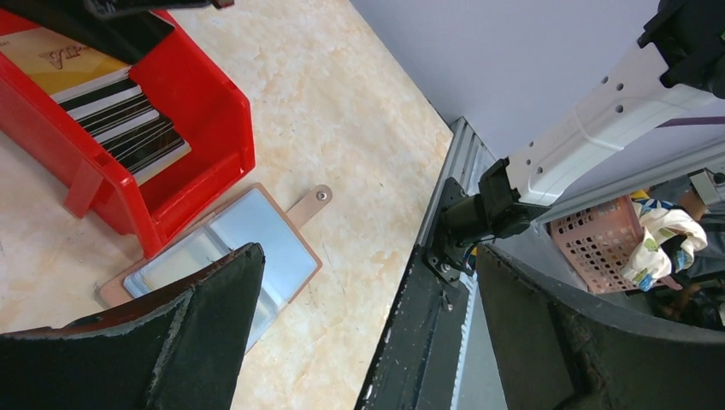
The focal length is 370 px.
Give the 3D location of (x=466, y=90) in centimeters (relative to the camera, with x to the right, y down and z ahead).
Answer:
(20.0, -23.3, 75.3)

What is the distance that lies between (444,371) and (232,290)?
0.39 metres

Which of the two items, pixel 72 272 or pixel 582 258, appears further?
pixel 582 258

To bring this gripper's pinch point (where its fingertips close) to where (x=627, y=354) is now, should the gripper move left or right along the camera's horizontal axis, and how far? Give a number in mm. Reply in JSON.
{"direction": "right", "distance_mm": 44}

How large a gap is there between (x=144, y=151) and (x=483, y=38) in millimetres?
615

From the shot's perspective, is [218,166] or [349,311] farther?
[349,311]

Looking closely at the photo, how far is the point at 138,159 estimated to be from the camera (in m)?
0.27

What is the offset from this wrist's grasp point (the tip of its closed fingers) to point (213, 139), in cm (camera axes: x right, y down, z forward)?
(-12.2, -7.1, 14.0)

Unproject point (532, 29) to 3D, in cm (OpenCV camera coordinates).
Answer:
(28.7, -30.8, 64.3)

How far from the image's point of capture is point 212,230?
0.30m

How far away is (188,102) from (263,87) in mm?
144

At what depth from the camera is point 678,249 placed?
781 millimetres

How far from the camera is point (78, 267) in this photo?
23.6 centimetres

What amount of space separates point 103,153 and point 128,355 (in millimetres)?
175

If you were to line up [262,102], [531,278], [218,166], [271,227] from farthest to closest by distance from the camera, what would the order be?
[262,102], [271,227], [218,166], [531,278]

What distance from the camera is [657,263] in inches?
29.82

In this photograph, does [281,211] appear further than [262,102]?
No

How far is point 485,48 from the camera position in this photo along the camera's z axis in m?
0.69

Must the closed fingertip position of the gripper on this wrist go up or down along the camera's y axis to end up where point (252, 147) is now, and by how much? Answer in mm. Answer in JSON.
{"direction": "up", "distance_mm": 66}

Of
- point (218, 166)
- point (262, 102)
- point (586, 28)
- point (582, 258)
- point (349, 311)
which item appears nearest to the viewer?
point (218, 166)

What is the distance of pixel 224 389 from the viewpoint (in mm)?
110

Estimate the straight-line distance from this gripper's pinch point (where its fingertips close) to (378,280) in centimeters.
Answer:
28.6

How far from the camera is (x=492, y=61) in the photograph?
0.70 metres

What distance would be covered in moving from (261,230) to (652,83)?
0.35m

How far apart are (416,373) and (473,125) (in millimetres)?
559

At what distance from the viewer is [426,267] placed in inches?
19.47

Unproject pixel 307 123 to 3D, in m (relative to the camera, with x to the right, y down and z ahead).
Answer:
(-0.073, -0.098, 0.443)
